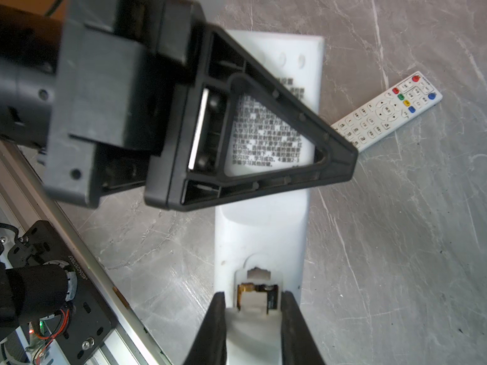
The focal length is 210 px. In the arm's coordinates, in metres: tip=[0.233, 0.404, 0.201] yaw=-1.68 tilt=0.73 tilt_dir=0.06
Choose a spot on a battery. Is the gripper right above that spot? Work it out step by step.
Battery: at (271, 299)
Where the gripper would land: (259, 297)
Offset right in the image ~ 0.005 m
Offset up in the image ~ -0.002 m
Image right, in the arm's axes = (cos(yaw), sin(yaw)) = (cos(-1.68), sin(-1.68)) = (-0.109, -0.994)
Image up, in the arm's axes = (-sin(yaw), cos(yaw)) = (0.994, -0.109)
Move = offset right * image right + offset up * image up = 0.005 * (-0.109, -0.994) + (-0.002) * (0.994, -0.109) = (-0.003, -0.005) m
Target = tip + move = (0.233, 0.404) + (-0.003, -0.005) = (0.230, 0.399) m
Distance to move = sqrt((-0.003)**2 + (-0.005)**2) = 0.006 m
Lined up (within 0.02 m)? 0.006 < 0.02, so yes
